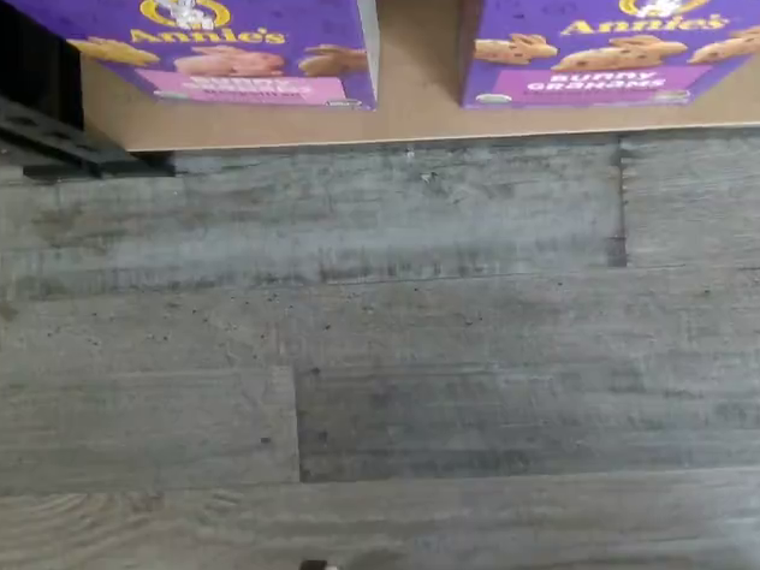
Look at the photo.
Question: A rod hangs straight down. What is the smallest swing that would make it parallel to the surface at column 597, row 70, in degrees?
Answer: 1°.

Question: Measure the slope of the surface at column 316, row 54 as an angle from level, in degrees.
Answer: 88°.

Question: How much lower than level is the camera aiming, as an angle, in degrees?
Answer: 86°.

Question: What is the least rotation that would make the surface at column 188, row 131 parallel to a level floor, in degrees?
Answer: 4°.

